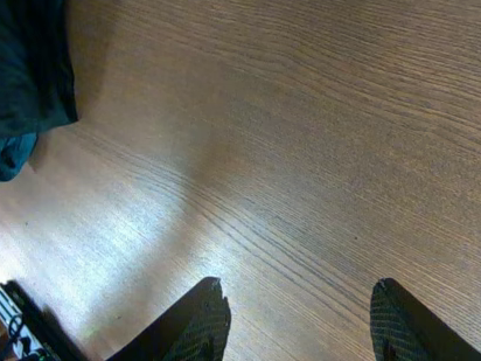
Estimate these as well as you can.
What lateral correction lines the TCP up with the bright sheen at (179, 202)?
left by 134 millimeters
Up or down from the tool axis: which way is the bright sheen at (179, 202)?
down
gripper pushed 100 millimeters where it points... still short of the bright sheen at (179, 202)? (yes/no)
yes
